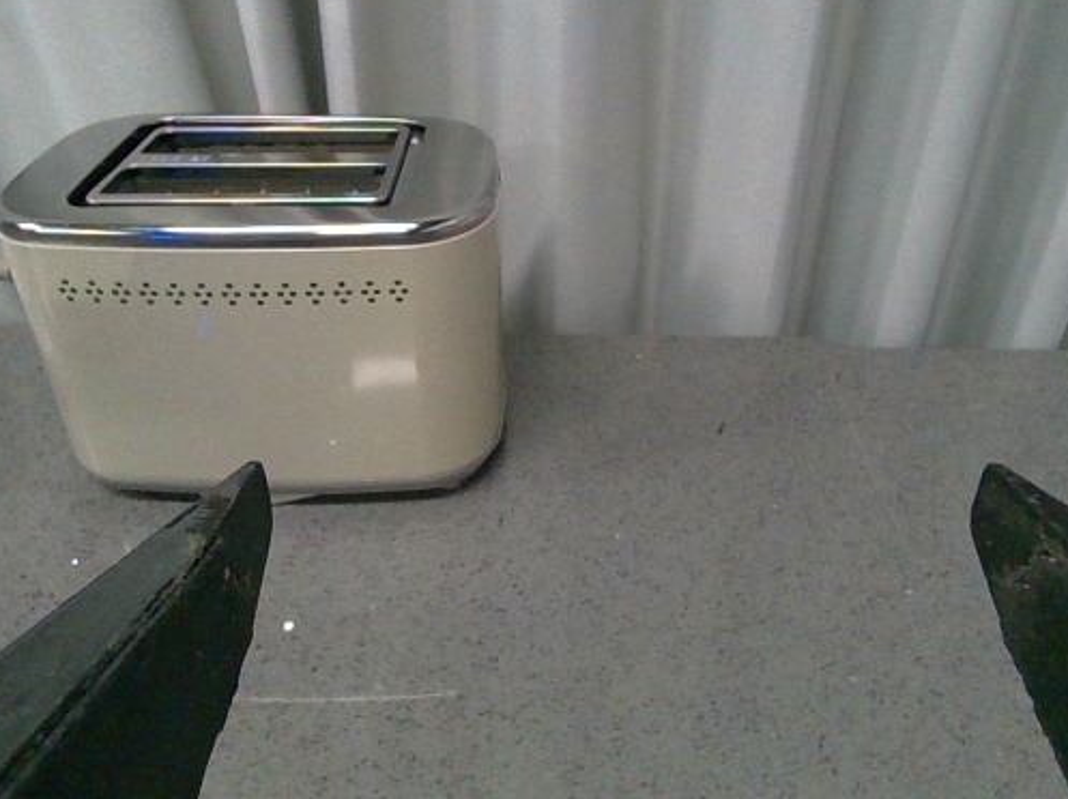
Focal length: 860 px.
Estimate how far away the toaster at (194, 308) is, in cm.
42.5
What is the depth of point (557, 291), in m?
0.644
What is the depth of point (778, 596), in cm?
43.4
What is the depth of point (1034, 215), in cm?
60.4
